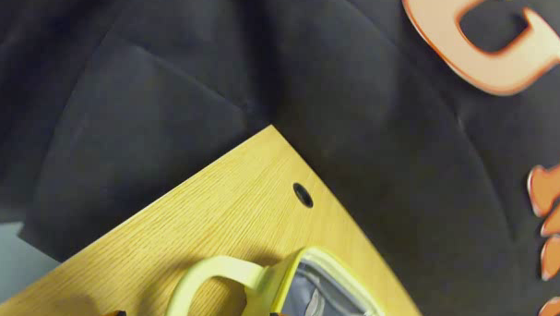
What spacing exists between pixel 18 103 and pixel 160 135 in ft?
1.11

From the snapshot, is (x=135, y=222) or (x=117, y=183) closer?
(x=135, y=222)

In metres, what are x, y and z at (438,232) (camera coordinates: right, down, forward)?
(0.393, 0.180, 0.618)

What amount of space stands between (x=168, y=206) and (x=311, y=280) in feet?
0.57

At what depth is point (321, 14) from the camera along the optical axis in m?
0.54

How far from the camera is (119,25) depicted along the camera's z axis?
1.659 ft

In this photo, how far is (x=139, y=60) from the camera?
53.2 centimetres

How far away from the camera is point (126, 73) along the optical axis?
534mm

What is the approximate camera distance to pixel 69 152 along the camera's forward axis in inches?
23.14

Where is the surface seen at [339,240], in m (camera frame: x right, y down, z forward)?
(0.124, 0.180, 0.561)

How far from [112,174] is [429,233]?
777 millimetres

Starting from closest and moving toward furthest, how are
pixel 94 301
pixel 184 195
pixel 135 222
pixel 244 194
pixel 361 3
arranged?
pixel 94 301, pixel 135 222, pixel 184 195, pixel 244 194, pixel 361 3

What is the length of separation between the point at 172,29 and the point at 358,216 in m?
0.64

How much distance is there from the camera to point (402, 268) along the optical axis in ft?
2.27

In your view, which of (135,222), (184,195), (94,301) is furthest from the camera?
(184,195)

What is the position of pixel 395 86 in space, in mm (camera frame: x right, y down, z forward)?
(243, -168, 562)

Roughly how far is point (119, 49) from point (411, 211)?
2.469 ft

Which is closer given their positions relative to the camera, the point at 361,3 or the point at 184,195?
the point at 184,195

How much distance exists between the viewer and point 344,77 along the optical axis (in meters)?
0.59

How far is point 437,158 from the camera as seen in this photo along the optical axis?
576 millimetres

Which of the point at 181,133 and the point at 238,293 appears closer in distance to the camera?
the point at 238,293

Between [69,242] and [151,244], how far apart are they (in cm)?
75.0

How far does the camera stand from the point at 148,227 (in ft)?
0.71
